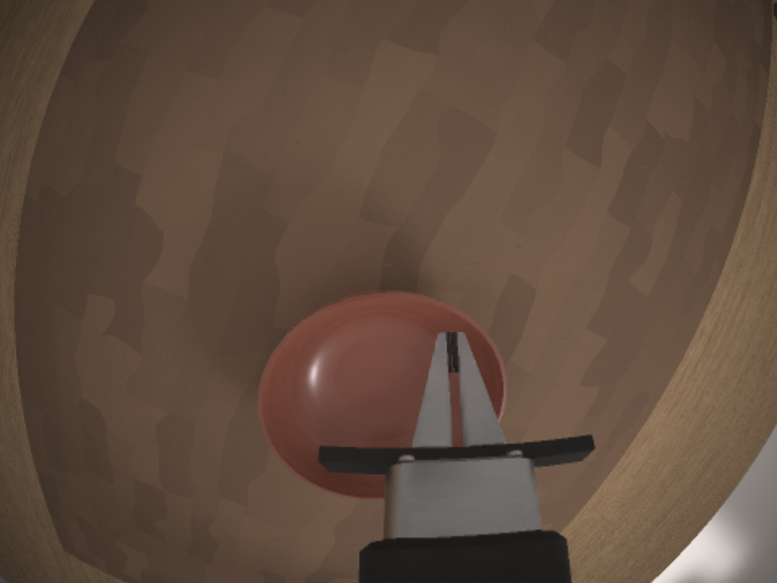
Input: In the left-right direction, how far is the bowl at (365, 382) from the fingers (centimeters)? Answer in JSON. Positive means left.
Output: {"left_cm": 5.8}
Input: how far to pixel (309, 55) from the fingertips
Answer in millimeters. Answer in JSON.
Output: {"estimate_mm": 217}
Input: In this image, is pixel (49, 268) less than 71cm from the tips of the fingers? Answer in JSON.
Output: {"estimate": true}
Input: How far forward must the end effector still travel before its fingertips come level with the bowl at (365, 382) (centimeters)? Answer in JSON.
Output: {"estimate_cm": 5.7}
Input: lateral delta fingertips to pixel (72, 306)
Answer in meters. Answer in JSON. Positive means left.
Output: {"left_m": 0.320}
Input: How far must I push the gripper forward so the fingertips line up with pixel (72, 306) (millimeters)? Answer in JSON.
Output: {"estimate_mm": 50}
